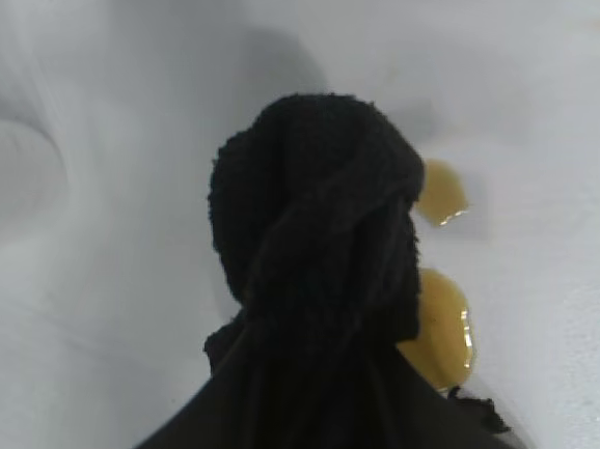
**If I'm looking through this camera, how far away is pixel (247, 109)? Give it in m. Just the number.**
0.197

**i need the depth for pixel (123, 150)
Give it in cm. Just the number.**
21.1

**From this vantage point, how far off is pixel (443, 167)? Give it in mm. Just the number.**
183

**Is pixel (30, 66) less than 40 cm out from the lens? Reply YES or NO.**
YES

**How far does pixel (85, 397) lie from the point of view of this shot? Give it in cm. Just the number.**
23.0

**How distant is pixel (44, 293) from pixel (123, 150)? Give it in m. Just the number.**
0.072

